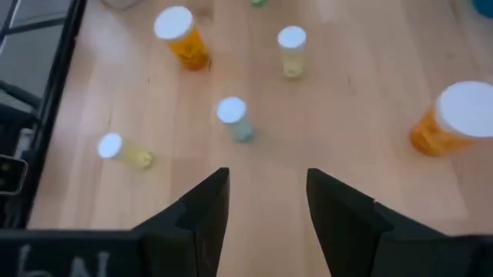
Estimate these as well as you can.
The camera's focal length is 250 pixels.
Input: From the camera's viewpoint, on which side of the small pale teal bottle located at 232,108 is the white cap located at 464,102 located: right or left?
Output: Right.
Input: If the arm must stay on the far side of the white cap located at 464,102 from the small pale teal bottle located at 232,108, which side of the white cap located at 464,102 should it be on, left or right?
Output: Right.
